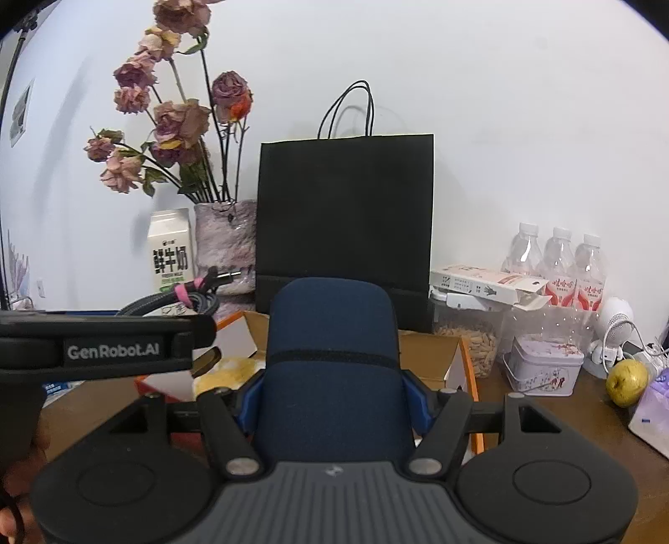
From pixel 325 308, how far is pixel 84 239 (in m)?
1.02

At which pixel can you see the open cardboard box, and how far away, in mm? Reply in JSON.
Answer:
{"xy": [435, 347], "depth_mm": 390}

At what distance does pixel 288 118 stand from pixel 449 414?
0.55m

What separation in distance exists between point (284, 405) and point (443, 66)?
534 millimetres

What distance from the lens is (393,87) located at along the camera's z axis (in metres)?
0.41

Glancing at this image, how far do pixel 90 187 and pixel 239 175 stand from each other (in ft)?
1.96

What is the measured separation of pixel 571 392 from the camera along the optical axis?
0.34 metres

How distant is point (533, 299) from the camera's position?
320 mm

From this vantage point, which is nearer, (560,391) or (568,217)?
(560,391)

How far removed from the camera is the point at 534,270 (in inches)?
15.86

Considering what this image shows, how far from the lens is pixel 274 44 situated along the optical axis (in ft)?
1.43

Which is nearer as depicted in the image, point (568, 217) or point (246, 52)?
point (568, 217)

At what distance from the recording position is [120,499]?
38 millimetres

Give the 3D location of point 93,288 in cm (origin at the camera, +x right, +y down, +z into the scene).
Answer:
(-78.8, -4.3, 78.8)

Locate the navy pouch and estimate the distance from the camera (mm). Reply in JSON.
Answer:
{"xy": [330, 360], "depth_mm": 124}

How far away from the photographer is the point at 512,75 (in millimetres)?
343

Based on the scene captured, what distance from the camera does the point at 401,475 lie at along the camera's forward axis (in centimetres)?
5.4

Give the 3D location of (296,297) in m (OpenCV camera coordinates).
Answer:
(-0.019, -0.002, 0.153)

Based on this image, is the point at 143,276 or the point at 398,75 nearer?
the point at 398,75
